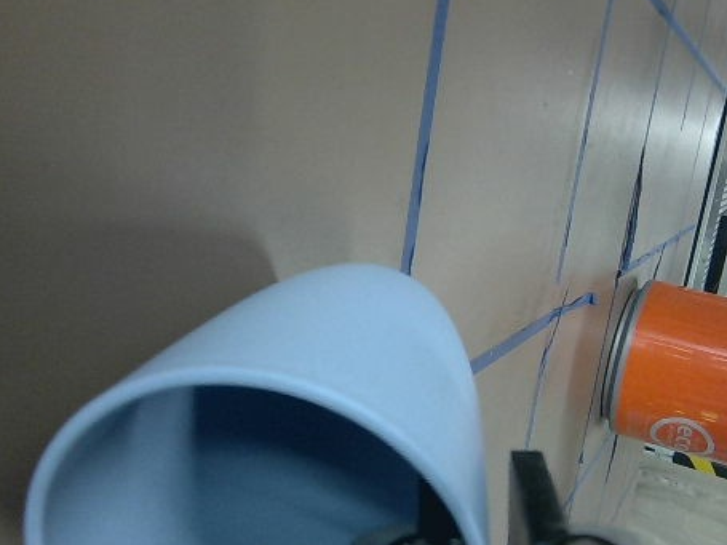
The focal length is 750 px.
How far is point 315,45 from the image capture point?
0.209 metres

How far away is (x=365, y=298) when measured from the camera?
167 mm

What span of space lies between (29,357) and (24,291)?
0.013 metres

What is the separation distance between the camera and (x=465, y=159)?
0.318m

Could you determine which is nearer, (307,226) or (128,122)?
(128,122)

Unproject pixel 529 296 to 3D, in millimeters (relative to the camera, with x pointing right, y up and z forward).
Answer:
(102, -15, 454)

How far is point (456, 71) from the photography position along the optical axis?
0.291m

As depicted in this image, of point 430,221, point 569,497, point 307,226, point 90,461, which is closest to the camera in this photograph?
point 90,461

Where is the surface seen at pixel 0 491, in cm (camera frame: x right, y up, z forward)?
(-7.1, -4.3, 15.2)

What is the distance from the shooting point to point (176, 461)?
0.181 meters

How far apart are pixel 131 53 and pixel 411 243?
151mm

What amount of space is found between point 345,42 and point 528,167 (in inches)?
7.72

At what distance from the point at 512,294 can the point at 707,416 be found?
16.02 inches

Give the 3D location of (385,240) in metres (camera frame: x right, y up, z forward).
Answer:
(0.008, 0.011, 0.270)

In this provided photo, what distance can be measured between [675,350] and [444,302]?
1.571ft

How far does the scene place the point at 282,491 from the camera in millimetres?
204

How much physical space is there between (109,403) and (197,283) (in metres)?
0.067

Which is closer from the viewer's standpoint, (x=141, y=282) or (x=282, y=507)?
(x=141, y=282)

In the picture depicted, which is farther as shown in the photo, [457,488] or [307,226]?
[307,226]

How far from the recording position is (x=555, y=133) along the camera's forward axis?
425 mm

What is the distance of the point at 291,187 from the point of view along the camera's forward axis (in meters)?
0.214

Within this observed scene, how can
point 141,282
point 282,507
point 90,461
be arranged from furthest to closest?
point 282,507, point 141,282, point 90,461

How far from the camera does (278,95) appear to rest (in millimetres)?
200
